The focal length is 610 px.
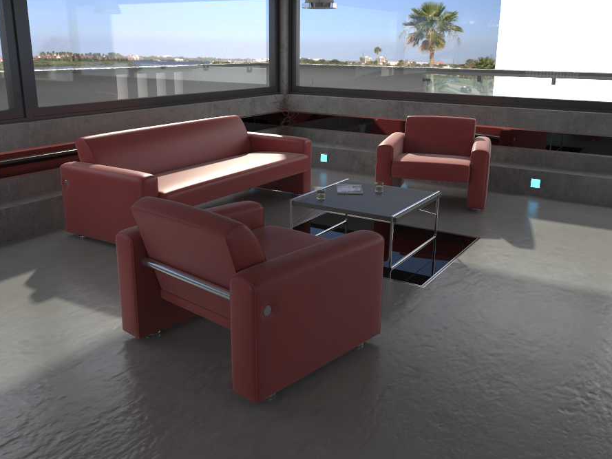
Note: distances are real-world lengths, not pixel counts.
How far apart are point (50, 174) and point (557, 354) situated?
4.81 m

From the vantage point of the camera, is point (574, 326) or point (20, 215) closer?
point (574, 326)

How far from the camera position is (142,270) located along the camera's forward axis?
3462 mm

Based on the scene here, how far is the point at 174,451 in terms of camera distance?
2.65 m

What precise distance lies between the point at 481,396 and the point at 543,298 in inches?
58.2

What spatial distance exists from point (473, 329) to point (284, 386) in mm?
1384

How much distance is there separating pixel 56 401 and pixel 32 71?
383 cm

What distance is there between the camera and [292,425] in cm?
283

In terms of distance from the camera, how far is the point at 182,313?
3.75 meters

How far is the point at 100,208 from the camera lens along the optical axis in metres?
5.15

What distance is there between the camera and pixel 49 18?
5.83 meters

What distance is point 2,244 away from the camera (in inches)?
208

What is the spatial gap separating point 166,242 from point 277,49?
251 inches

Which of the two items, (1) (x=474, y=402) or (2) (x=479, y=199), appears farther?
(2) (x=479, y=199)

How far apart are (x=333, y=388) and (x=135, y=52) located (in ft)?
16.5

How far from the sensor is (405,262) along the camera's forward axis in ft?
16.3

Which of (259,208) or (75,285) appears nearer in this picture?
(259,208)

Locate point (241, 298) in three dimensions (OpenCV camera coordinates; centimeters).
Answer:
(-30, 32, 281)

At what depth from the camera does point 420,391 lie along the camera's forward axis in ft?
10.2

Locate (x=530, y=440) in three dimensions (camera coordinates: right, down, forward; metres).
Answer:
(1.00, 0.94, 2.75)

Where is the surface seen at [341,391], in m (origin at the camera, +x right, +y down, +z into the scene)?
(0.18, 0.82, 3.11)

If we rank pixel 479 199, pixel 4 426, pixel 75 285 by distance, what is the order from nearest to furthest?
pixel 4 426, pixel 75 285, pixel 479 199

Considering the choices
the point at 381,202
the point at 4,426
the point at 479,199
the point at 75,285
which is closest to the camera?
the point at 4,426
